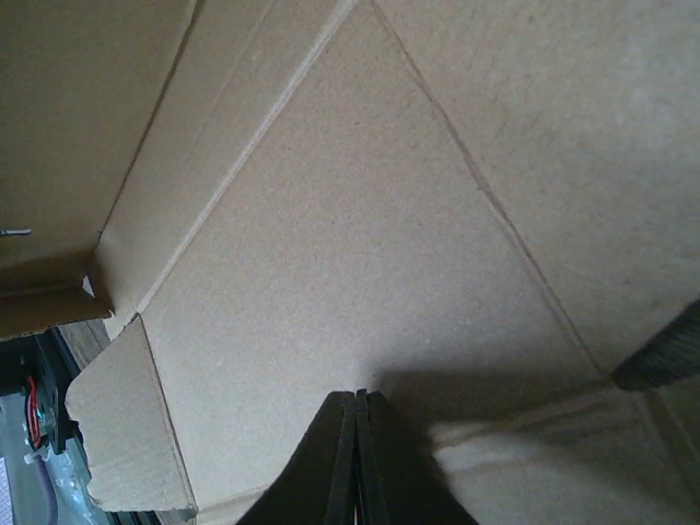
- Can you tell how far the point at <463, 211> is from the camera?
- 78 mm
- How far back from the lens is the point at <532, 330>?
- 73 mm
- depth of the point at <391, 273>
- 89 mm
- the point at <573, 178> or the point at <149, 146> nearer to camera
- The point at <573, 178>
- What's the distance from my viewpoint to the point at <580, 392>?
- 68 mm
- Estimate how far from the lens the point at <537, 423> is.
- 73 mm
